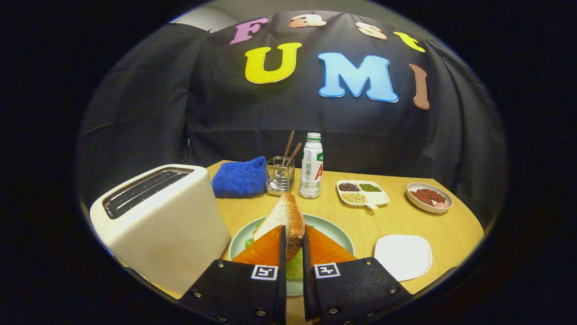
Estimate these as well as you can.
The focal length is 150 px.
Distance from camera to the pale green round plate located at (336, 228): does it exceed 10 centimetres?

Yes.

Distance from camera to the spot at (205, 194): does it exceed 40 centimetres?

No.

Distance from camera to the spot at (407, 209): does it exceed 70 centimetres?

No.

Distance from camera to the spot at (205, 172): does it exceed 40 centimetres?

No.

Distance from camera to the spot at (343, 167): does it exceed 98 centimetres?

No.

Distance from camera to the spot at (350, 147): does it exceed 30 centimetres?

Yes.

